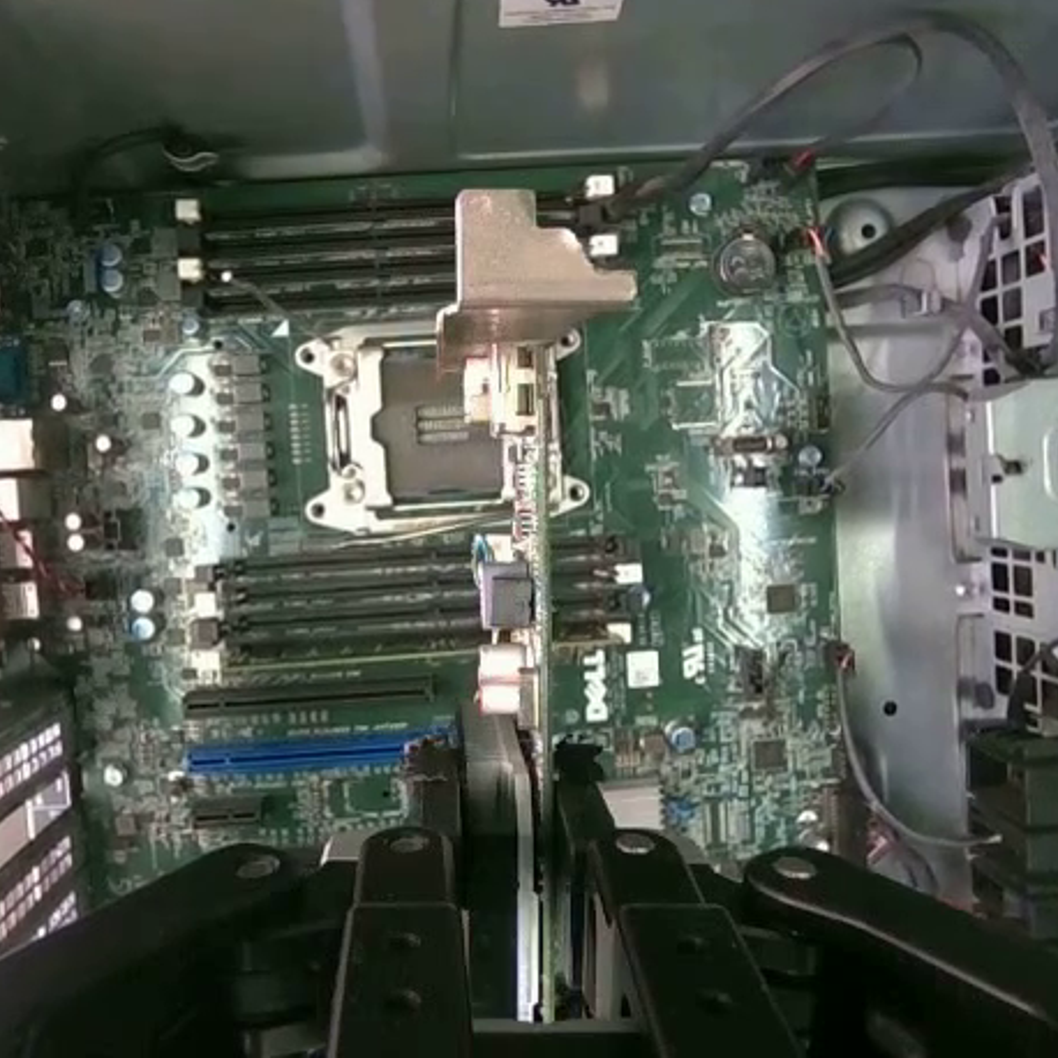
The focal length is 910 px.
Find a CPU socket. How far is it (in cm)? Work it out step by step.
Position in the image: (412, 467)
Edge pixels: (401, 322), (413, 529)
Span in the image = √((413 - 401)² + (529 - 322)²) = 207 px
Real span ≈ 7.5 cm
Distance = focal length × real span / span in the image = 910 × 7.5 / 207 = 33.0 cm
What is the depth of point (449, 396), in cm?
32.9
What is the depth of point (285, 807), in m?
0.336
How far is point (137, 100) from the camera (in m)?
0.258
